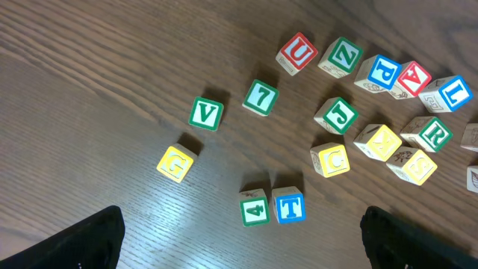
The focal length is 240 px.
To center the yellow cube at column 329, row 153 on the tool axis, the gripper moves 10 cm to the right and 6 cm down.
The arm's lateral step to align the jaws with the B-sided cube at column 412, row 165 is 19 cm to the right.
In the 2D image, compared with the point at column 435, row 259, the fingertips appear higher.
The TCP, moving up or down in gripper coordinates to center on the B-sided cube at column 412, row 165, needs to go 8 cm down.
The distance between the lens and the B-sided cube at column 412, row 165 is 27 cm.
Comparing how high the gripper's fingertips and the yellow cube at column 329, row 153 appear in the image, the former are lower.
